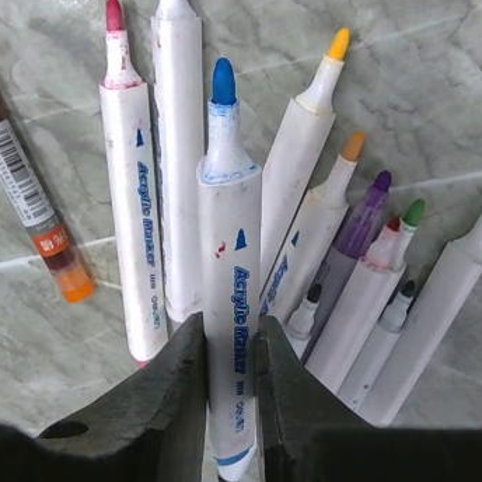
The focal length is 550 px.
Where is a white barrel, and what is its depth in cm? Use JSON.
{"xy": [457, 272], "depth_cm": 16.0}
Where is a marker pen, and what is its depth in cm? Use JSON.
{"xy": [124, 90], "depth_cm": 14.3}
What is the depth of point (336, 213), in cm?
15.3
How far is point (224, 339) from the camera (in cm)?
12.5
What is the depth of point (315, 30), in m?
0.138
